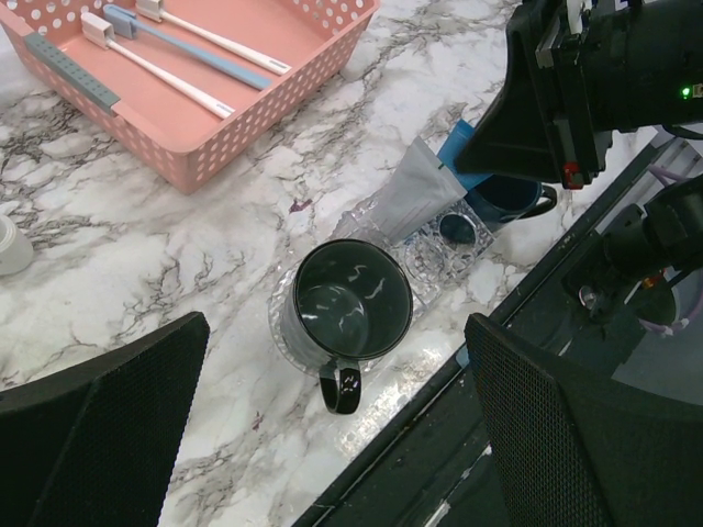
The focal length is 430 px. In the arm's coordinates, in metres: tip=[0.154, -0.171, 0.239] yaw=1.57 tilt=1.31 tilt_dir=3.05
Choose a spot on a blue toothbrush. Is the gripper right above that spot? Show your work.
Blue toothbrush: at (125, 22)
Where the gripper would land: (260, 401)
Gap right in the image: about -0.162 m
Gap up in the image: about 0.343 m
Image right, in the arm's axes = (cos(yaw), sin(yaw)) = (cos(1.57), sin(1.57)) = (0.001, 1.000)
Image up, in the arm's axes = (-sin(yaw), cos(yaw)) = (-1.000, 0.001)
Move = gap right * image right + gap up * image up = -0.162 * (0.001, 1.000) + 0.343 * (-1.000, 0.001) = (-0.343, -0.162) m
Goal = tip + move = (0.154, -0.171) + (-0.343, -0.162) = (-0.189, -0.333) m
Length of the move = sqrt((-0.343)^2 + (-0.162)^2) = 0.379 m
Lined up (within 0.02 m)? 0.379 >= 0.02, so no
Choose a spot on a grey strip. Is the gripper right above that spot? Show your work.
Grey strip: at (40, 46)
Where the gripper would land: (260, 401)
Gap right in the image: about -0.188 m
Gap up in the image: about 0.231 m
Image right, in the arm's axes = (cos(yaw), sin(yaw)) = (cos(1.57), sin(1.57)) = (0.001, 1.000)
Image up, in the arm's axes = (-sin(yaw), cos(yaw)) = (-1.000, 0.001)
Move = gap right * image right + gap up * image up = -0.188 * (0.001, 1.000) + 0.231 * (-1.000, 0.001) = (-0.231, -0.188) m
Goal = tip + move = (0.154, -0.171) + (-0.231, -0.188) = (-0.077, -0.359) m
Length of the move = sqrt((-0.231)^2 + (-0.188)^2) = 0.298 m
Lined up (within 0.02 m)? 0.298 >= 0.02, so no
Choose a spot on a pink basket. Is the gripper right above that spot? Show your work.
Pink basket: at (108, 96)
Where the gripper would land: (260, 401)
Gap right in the image: about -0.137 m
Gap up in the image: about 0.199 m
Image right, in the arm's axes = (cos(yaw), sin(yaw)) = (cos(1.57), sin(1.57)) = (0.001, 1.000)
Image up, in the arm's axes = (-sin(yaw), cos(yaw)) = (-1.000, 0.001)
Move = gap right * image right + gap up * image up = -0.137 * (0.001, 1.000) + 0.199 * (-1.000, 0.001) = (-0.199, -0.137) m
Goal = tip + move = (0.154, -0.171) + (-0.199, -0.137) = (-0.045, -0.308) m
Length of the move = sqrt((-0.199)^2 + (-0.137)^2) = 0.242 m
Lined up (within 0.02 m)? 0.242 >= 0.02, so no
